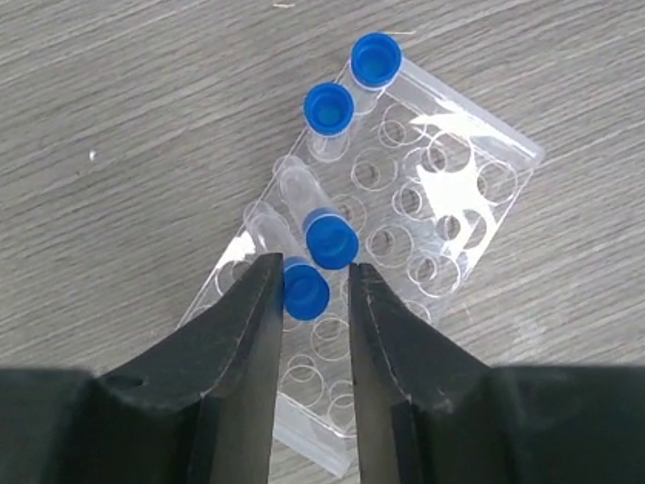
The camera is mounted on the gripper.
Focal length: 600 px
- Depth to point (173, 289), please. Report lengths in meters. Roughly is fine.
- 0.24 m
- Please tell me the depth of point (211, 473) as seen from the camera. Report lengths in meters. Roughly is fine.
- 0.06 m
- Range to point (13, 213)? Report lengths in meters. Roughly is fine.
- 0.24 m
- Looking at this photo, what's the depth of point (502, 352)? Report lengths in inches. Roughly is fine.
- 10 in
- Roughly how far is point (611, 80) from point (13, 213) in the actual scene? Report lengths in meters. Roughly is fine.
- 0.25 m
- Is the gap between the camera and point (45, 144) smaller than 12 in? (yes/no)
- Yes
